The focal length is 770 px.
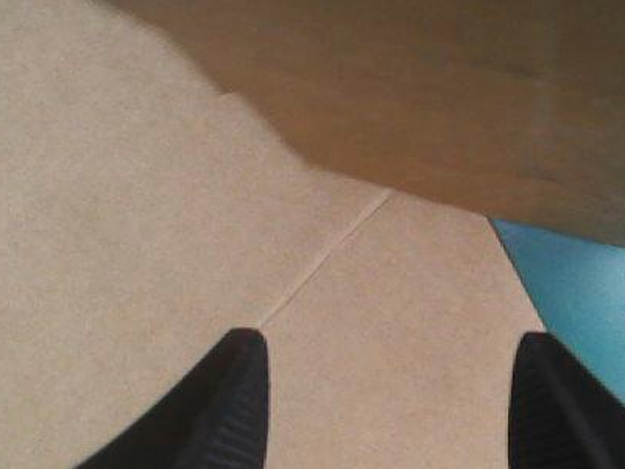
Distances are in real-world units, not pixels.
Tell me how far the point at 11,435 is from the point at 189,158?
106mm

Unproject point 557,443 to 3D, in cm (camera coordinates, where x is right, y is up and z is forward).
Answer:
(3.0, -2.6, 9.5)

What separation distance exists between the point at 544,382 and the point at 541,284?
0.13 meters

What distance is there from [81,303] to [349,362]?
0.294 ft

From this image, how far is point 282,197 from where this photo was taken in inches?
9.48

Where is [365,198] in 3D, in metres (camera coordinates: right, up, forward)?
(0.016, 0.011, 0.234)

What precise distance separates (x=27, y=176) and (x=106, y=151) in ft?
0.09

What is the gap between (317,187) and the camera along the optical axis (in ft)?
0.78

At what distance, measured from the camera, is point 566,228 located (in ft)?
0.67

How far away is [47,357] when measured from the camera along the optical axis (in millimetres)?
261

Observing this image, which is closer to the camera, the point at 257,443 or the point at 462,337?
the point at 257,443

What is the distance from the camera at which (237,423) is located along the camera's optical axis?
103 millimetres

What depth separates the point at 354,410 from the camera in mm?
234

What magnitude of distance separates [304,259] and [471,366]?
0.195 ft

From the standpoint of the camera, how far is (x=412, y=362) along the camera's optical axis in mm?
230

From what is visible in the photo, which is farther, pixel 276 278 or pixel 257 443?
pixel 276 278

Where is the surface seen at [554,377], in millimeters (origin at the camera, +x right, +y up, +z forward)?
(32, -19, 101)

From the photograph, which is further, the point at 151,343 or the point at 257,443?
the point at 151,343

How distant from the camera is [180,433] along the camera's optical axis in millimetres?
90

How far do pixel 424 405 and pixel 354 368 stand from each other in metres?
0.02

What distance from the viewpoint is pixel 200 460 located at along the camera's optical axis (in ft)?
0.28
